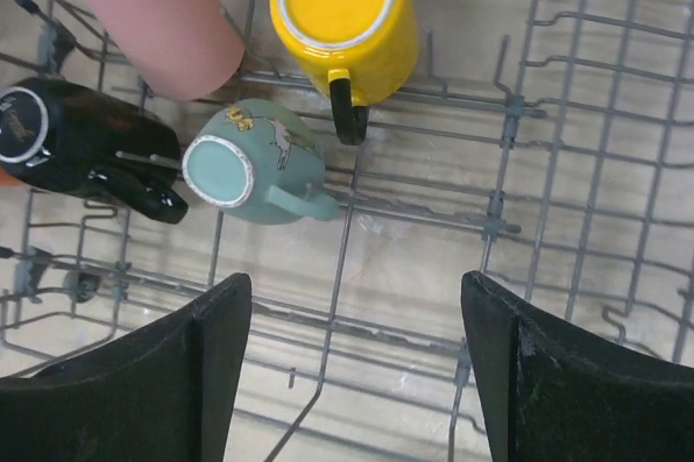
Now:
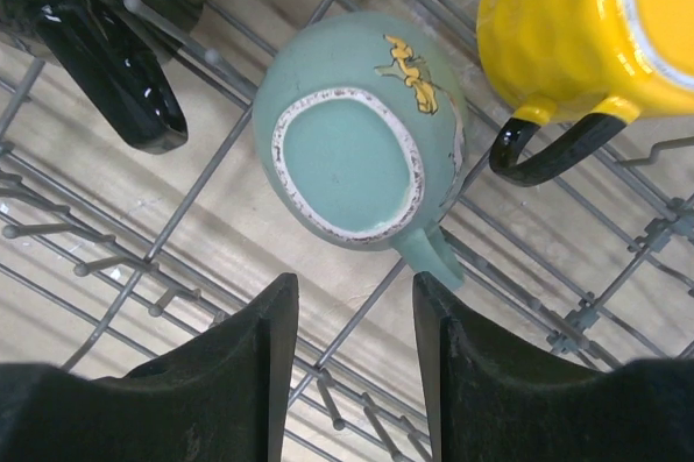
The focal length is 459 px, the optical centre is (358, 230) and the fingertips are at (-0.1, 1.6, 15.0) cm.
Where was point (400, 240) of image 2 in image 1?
[265, 195]
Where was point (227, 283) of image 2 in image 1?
[271, 302]
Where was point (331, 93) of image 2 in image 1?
[195, 142]
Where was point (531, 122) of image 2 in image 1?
[358, 106]
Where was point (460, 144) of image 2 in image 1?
[284, 137]
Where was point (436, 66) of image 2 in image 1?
[260, 109]
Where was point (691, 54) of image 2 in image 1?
[346, 28]
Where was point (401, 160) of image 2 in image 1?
[233, 155]
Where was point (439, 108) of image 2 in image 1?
[255, 125]
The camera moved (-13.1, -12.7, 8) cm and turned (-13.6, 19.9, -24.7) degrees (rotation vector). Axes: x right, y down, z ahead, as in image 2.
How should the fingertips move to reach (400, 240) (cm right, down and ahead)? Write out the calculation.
Same point in image 1: (265, 195)
Lens distortion: small
Without the rotation = (265, 195) rotated by (13.6, -19.9, 24.7) degrees = (127, -13)
Shift in x = 127 − 400 = -273 px
Pixels from centre = 127 − 358 = -231 px
Depth = (focal length × move right − pixels from centre × move ahead) / shift = (459 × (-13.1) − (-231) × 8) / (-273) = (-6012.9 − (-1848)) / (-273) = -4164.9 / (-273) = 15.3 cm
Right of the camera = (x − centre x) × depth / focal length = (400 − 358) × 15.3 / 459 = 1.4 cm
Down from the camera = (y − centre y) × depth / focal length = (240 − 230) × 15.3 / 459 = 0.3 cm
Offset = (right, down, depth) − fingertips = (1.4, 0.3, 15.3) − (-0.1, 1.6, 15.0) = (1.5, -1.3, 0.3) cm
Between the fingers? maybe
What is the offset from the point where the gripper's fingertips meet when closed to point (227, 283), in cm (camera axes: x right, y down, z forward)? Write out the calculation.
Same point in image 1: (271, 302)
Lens distortion: small
Without the rotation = (271, 302) rotated by (13.6, -19.9, 24.7) degrees = (89, 110)
Shift in y = 110 − 283 = -173 px
Pixels from centre = 110 − 230 = -120 px
Depth = (focal length × move down − pixels from centre × move ahead) / shift = (459 × (-12.7) − (-120) × 8) / (-173) = (-5829.3 − (-960)) / (-173) = -4869.3 / (-173) = 28.1 cm
Right of the camera = (x − centre x) × depth / focal length = (227 − 358) × 28.1 / 459 = -8.0 cm
Down from the camera = (y − centre y) × depth / focal length = (283 − 230) × 28.1 / 459 = 3.2 cm
Offset = (right, down, depth) − fingertips = (-8.0, 3.2, 28.1) − (-0.1, 1.6, 15.0) = (-7.9, 1.6, 13.1) cm
Between the fingers? no
